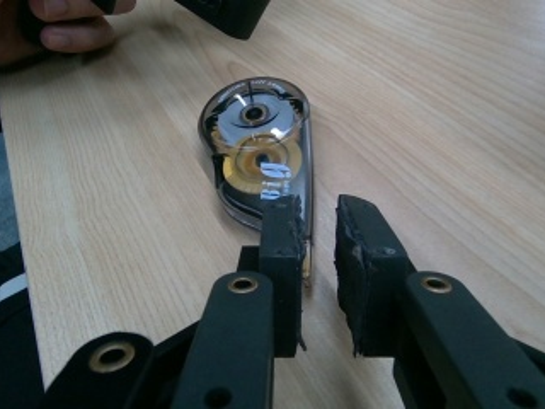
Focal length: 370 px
**Depth estimate for the surface at (111,84), please.**
It's about 9 inches away.

**Check whether the camera can see a tape dispenser. Yes or no?**
yes

**From where this photo was taken, how far away is the surface at (118,101)?**
Roughly 8 inches from the viewpoint.

